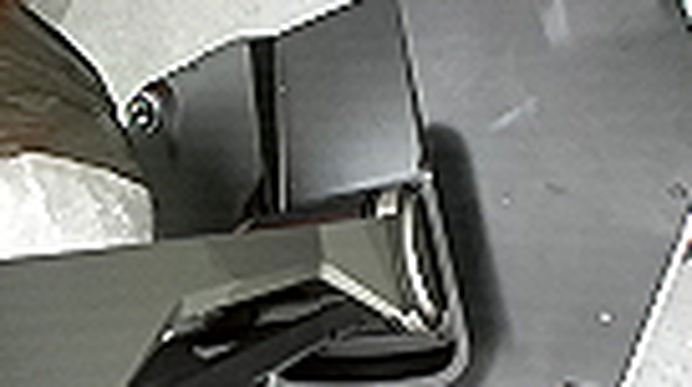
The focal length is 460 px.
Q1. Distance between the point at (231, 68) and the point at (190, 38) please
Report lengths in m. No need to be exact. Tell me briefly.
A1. Close to 0.45m.

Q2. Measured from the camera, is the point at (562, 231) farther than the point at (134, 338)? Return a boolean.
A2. true

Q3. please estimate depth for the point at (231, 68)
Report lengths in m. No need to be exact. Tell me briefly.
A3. Roughly 0.57m.

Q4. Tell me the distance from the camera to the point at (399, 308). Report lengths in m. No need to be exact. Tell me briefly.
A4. 0.33m.

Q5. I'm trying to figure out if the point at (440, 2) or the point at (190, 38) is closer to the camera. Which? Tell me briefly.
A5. The point at (440, 2), by the look of it.

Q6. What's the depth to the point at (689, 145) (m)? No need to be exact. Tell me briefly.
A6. 0.34m.

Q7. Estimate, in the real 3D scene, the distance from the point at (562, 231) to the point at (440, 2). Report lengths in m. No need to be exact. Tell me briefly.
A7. Just about 0.24m.

